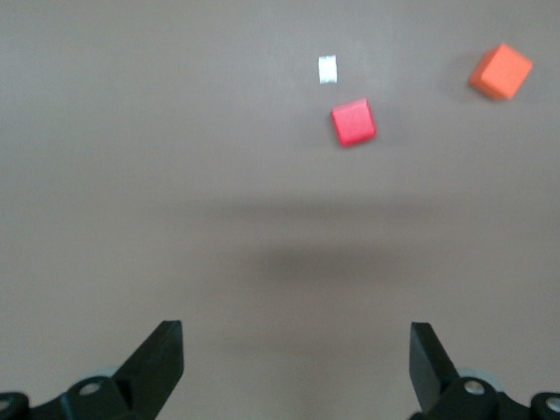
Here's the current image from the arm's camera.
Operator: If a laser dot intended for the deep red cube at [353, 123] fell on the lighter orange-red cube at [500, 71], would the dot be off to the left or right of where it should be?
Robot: right
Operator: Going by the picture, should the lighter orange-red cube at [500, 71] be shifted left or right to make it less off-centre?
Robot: left
